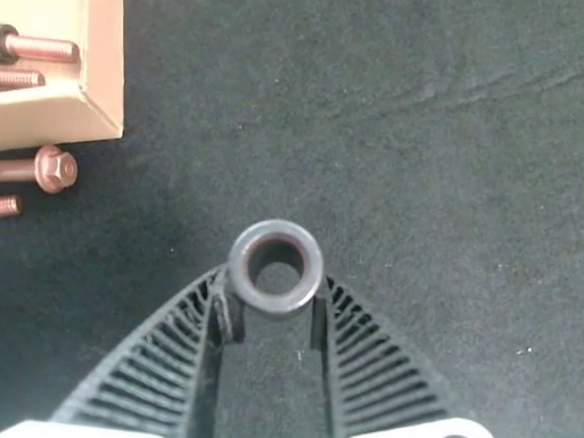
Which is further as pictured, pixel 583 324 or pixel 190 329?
pixel 583 324

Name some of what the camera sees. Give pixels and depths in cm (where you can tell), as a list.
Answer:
- dark sleeve (274, 267)
- bolts (10, 171): 22.4 cm

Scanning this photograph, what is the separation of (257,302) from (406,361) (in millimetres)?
33

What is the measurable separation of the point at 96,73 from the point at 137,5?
5.9 cm

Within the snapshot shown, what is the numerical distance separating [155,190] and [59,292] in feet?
0.19

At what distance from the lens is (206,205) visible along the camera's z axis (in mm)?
226

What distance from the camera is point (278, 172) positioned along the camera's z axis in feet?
0.74

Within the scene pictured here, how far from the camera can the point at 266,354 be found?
21.0cm

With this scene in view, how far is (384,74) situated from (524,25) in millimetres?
68

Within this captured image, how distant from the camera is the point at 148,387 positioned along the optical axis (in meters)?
0.09

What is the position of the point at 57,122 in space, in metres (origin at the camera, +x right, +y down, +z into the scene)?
(-0.097, -0.040, 0.215)

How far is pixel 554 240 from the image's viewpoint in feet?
0.69

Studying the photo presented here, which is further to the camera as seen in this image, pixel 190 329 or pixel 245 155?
pixel 245 155

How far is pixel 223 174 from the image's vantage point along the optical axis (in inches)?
9.02

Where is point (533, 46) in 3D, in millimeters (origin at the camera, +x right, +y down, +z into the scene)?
(109, -79, 230)

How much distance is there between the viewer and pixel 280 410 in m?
0.20

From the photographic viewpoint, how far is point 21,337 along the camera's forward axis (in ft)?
0.72

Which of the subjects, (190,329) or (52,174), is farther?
(52,174)
